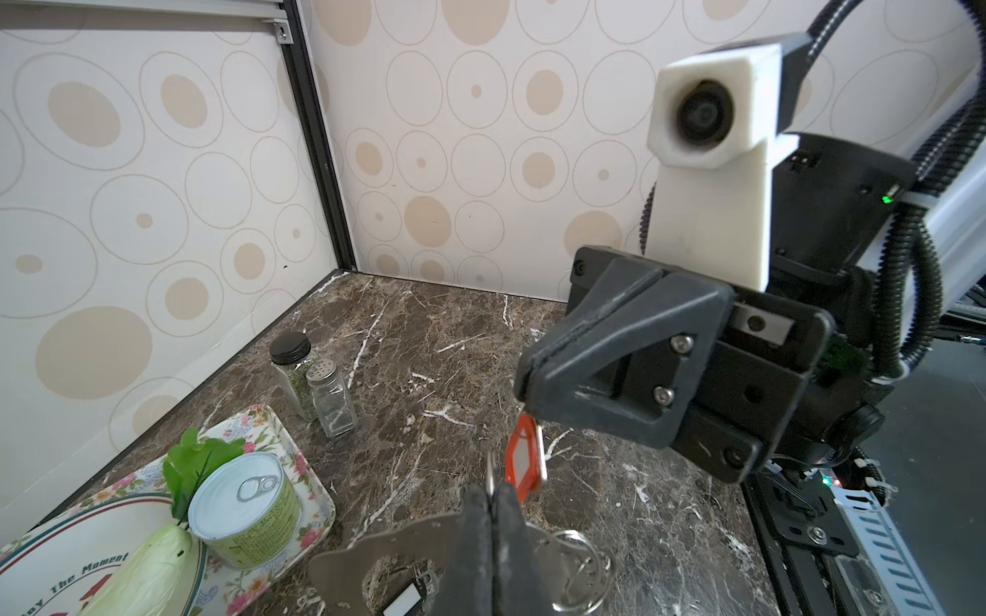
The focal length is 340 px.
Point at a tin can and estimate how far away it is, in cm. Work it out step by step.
Pixel: (244, 509)
Edge pixels: (213, 473), (285, 546)
Size in pixels = sqrt((285 - 213)^2 + (546 - 473)^2) = 103 px
True size: about 9.3 cm
Depth = focal length * true size / size in pixels = 340 * 9.3 / 103 = 30.7 cm
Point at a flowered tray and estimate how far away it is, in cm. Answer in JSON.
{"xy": [231, 589], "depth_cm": 30.6}
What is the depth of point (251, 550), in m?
0.30
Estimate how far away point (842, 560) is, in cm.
32.2
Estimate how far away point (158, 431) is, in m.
0.44
